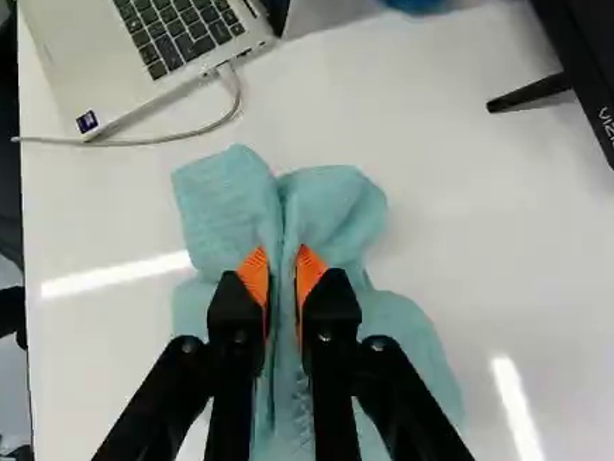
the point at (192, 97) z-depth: 311 mm
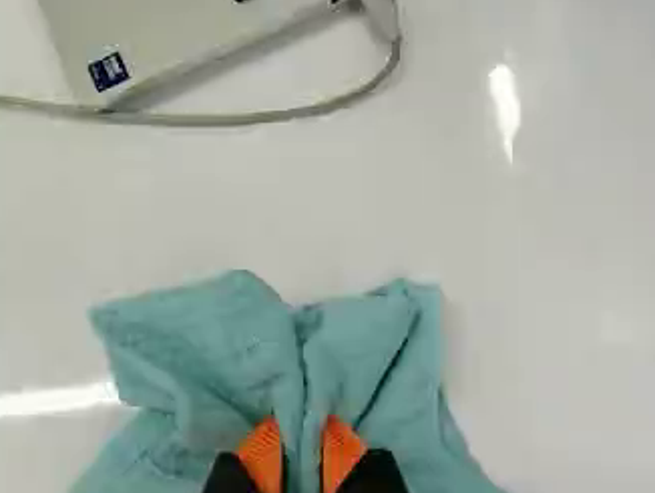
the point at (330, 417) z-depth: 173 mm
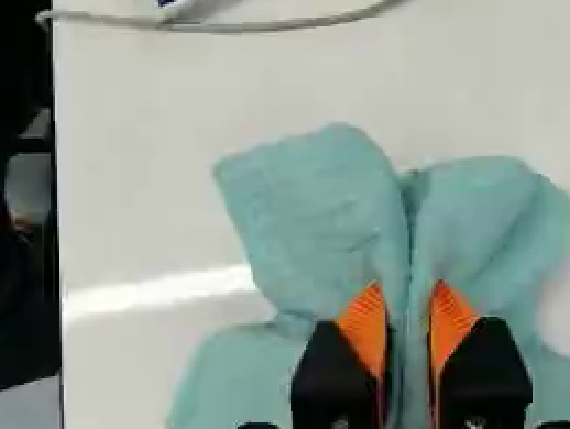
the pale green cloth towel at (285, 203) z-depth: 208 mm
